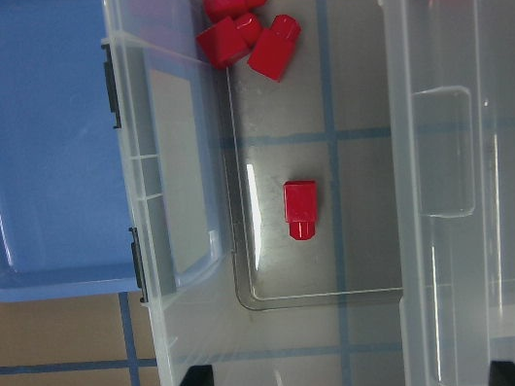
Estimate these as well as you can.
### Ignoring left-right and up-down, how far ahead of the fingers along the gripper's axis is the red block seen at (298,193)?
27.6 centimeters forward.

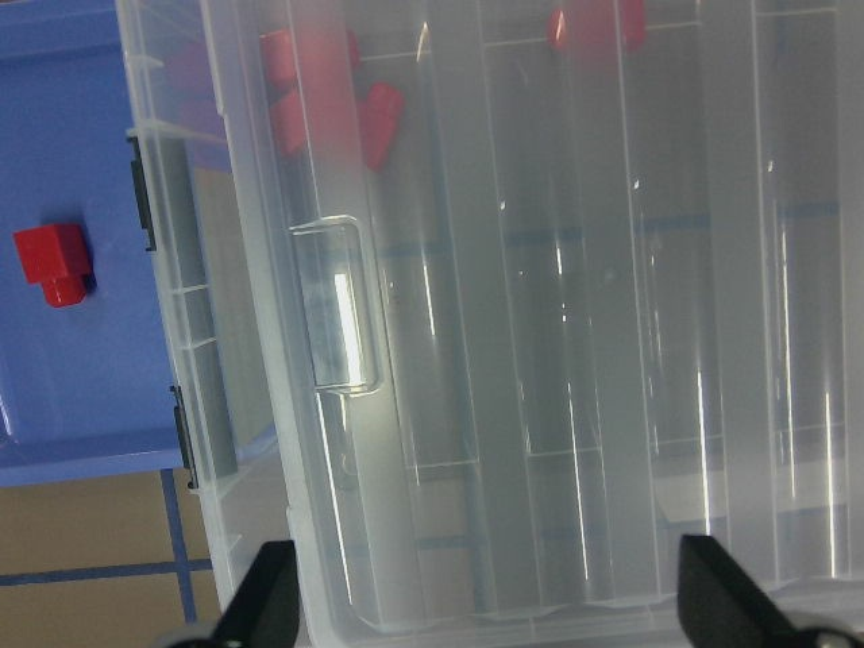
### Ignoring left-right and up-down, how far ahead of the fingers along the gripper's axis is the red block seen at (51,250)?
28.3 centimeters forward.

